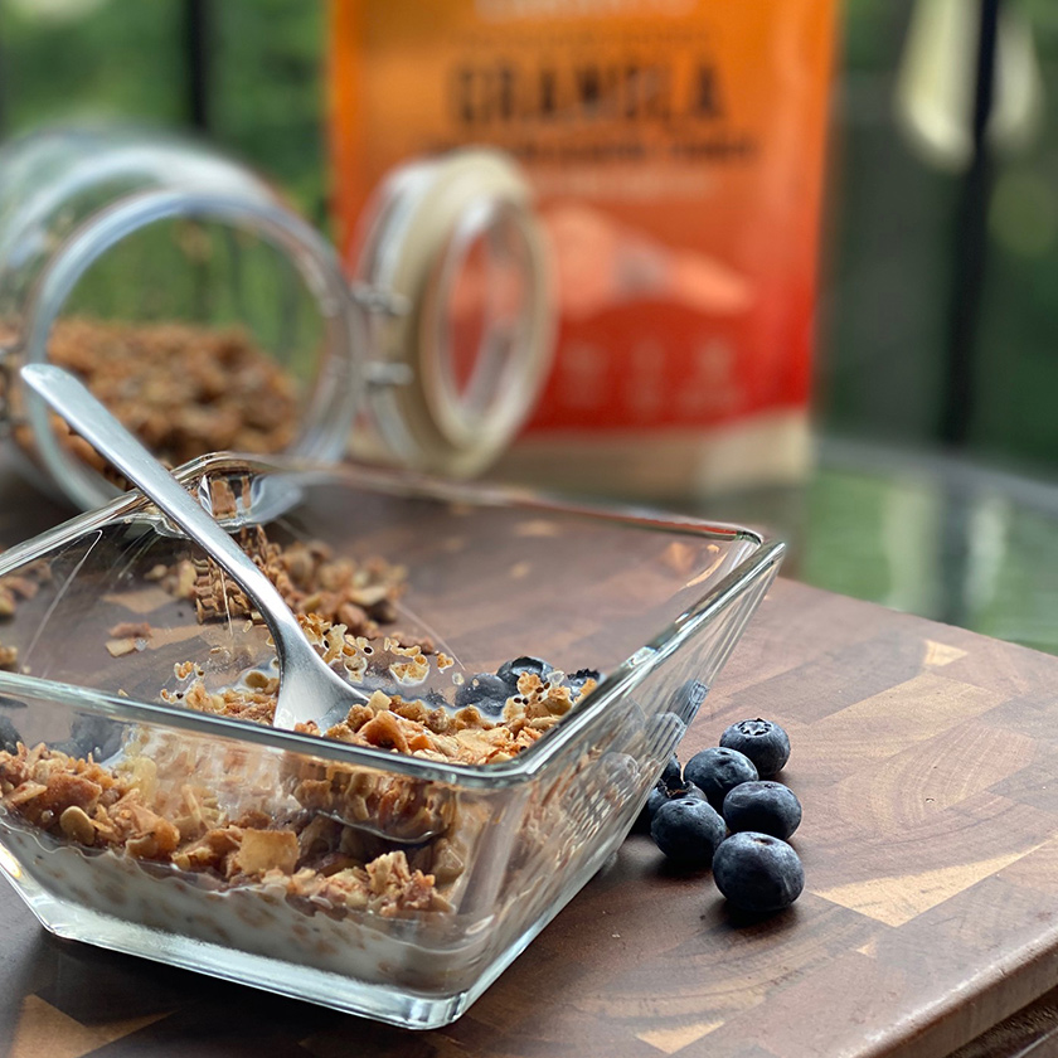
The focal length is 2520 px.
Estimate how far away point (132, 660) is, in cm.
52.6
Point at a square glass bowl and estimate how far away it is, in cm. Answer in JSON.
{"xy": [307, 787], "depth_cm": 45.1}
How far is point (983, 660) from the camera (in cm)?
56.7
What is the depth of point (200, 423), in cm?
69.0
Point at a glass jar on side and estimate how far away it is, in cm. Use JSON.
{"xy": [219, 316], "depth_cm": 74.1}
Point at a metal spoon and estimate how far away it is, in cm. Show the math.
Pixel: (188, 514)
Opposite edges: (47, 364), (350, 823)
Size in the image = √((350 − 47)² + (823 − 364)²) = 550 px
Real size ≈ 11.4 cm
Depth = focal length × real size / size in the image = 2520 × 11.4 / 550 = 52.2 cm
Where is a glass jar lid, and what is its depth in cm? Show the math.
Pixel: (452, 311)
Opposite edges: (440, 471), (467, 149)
Size in the image = √((467 − 440)² + (471 − 149)²) = 323 px
Real size ≈ 9.6 cm
Depth = focal length × real size / size in the image = 2520 × 9.6 / 323 = 74.9 cm
